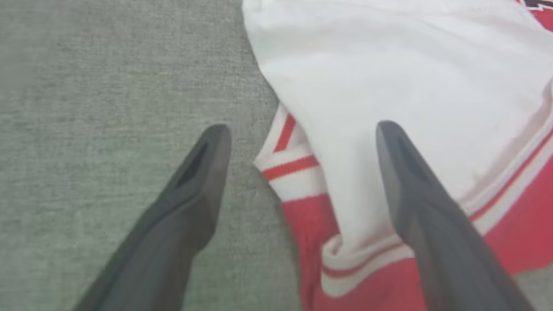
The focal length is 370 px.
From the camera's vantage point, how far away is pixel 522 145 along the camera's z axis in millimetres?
140

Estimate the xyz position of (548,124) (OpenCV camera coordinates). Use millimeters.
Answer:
(115, -12, 143)

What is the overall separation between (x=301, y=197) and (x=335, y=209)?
1.2cm

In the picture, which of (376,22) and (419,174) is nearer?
(419,174)

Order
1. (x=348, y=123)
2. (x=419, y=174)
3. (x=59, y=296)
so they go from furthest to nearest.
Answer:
(x=348, y=123), (x=59, y=296), (x=419, y=174)

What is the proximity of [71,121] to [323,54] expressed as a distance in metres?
0.095

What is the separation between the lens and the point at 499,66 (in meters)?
0.151

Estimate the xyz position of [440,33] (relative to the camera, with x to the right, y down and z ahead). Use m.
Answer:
(0.073, -0.054, 0.151)

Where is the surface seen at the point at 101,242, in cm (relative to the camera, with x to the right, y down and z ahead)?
(-5.3, 2.6, 12.3)

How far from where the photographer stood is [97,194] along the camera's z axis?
0.416ft

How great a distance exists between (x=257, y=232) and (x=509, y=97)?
0.389ft

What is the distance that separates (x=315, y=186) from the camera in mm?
131

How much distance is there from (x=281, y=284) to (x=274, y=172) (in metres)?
0.036

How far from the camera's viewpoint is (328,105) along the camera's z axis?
14.2 centimetres

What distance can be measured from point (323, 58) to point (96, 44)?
0.088 m

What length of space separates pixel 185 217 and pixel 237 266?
5.1 centimetres

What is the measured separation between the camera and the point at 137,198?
0.127 m

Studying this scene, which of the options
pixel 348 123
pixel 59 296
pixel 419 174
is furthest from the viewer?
pixel 348 123

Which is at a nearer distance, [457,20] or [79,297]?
[79,297]

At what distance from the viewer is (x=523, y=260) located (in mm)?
132

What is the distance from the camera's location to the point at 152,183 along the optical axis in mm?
130

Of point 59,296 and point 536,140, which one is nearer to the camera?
point 59,296

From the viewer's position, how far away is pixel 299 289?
12.5cm
